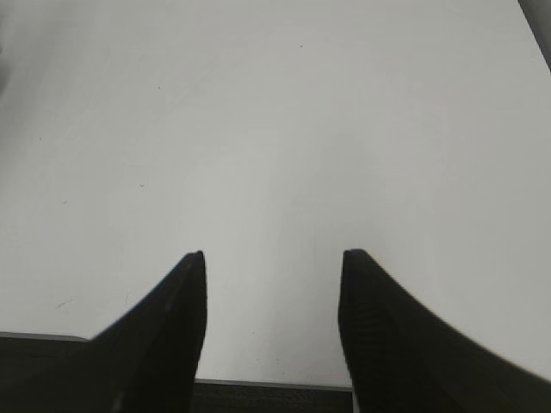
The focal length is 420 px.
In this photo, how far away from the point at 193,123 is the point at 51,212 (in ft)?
0.538

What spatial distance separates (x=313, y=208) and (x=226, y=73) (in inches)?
8.34

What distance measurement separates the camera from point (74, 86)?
49.2cm

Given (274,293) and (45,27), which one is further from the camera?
(45,27)

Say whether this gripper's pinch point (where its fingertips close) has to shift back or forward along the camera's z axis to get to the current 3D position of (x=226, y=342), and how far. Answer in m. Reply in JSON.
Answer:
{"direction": "forward", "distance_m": 0.210}

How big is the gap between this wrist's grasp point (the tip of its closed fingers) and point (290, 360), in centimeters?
22.8

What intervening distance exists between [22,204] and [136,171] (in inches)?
4.20

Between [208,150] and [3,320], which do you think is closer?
[3,320]

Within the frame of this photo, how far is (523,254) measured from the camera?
1.206 feet

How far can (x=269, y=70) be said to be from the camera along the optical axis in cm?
50.7

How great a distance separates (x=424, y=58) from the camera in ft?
1.681

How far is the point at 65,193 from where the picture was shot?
0.409m

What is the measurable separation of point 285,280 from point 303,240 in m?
0.042

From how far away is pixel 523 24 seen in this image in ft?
1.802

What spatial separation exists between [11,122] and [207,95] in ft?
0.693

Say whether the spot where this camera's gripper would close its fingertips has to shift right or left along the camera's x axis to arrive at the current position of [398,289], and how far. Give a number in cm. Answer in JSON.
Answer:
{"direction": "right", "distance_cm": 2.8}

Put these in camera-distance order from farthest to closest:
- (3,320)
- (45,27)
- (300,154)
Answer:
(45,27)
(300,154)
(3,320)

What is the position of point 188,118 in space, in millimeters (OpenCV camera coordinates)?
(-97, -80, 464)

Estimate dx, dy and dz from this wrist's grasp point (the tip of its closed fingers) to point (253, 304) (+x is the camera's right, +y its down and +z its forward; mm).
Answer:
(-18, 68, 227)

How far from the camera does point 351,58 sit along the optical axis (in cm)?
51.8

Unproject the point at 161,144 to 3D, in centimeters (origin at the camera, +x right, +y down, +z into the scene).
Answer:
(-12.1, -4.8, 44.3)

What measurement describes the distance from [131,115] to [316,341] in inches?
12.14

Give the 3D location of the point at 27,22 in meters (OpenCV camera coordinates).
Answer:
(-0.329, -0.222, 0.561)

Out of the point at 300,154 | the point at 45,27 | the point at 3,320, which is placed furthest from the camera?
the point at 45,27

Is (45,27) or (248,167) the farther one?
(45,27)

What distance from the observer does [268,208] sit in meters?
0.399

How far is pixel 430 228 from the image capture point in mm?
384
